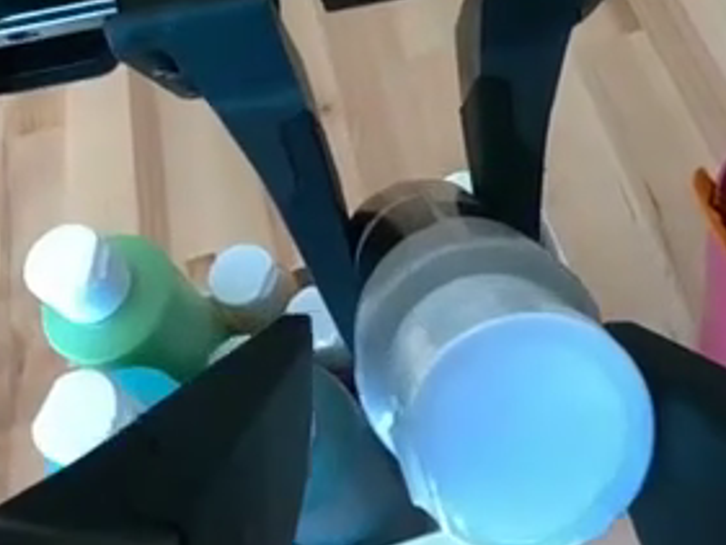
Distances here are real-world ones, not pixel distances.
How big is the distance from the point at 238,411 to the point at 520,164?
0.301ft

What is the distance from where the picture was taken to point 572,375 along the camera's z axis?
0.086 m

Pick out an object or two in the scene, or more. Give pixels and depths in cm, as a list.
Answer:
- white cap [510,430]: 8.6 cm
- green bottle [112,293]: 27.9 cm

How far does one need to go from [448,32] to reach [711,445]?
448 millimetres

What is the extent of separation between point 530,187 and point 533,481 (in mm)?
79

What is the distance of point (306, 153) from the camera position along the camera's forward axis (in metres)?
0.152

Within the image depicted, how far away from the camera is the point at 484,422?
8.6cm

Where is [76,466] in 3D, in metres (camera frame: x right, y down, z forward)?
(-0.023, 0.016, 0.070)

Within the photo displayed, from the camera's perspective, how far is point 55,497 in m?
0.064

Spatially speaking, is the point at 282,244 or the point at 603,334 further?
the point at 282,244

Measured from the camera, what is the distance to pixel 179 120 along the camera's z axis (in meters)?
0.511

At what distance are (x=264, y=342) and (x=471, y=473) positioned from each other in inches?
1.10

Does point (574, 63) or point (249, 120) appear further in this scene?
point (574, 63)

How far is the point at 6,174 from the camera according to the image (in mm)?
525

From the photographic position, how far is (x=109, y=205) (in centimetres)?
49.5

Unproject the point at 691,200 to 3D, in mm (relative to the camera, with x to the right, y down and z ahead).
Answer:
(164, -36, 412)

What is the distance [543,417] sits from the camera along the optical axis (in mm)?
86

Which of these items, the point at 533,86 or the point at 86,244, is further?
the point at 86,244
